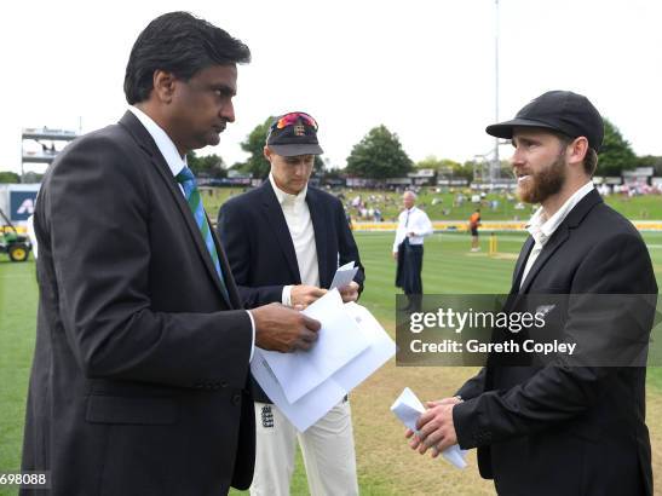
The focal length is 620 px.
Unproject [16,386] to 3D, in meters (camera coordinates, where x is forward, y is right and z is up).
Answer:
(7.55, -3.82, -1.68)

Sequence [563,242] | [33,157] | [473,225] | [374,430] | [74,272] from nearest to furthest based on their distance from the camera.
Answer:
[74,272]
[563,242]
[374,430]
[473,225]
[33,157]

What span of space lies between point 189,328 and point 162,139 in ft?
2.32

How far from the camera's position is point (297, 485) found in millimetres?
4839

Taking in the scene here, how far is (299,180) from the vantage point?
156 inches

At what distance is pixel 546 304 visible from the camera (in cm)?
246

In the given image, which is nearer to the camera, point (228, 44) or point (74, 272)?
point (74, 272)

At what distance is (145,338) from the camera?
69.8 inches

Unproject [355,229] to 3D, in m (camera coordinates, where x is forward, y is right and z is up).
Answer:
(49.85, 1.94, 1.50)

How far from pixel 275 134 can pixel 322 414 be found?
7.11ft

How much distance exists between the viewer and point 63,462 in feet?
6.18

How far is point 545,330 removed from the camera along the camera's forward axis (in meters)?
2.47

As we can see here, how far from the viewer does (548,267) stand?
2501mm

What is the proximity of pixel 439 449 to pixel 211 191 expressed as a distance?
73.4 m

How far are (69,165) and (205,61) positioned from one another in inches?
23.6

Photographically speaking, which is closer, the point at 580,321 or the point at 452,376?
the point at 580,321

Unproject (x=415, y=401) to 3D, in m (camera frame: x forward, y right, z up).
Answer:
(2.73, 0.37, -0.67)

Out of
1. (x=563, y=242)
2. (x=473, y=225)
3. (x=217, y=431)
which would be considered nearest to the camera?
(x=217, y=431)

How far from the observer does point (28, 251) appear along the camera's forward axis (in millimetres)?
27242

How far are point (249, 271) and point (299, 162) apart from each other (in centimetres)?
76

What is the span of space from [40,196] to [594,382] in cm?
204

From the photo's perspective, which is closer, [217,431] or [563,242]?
[217,431]

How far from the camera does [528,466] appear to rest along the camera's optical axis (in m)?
2.51
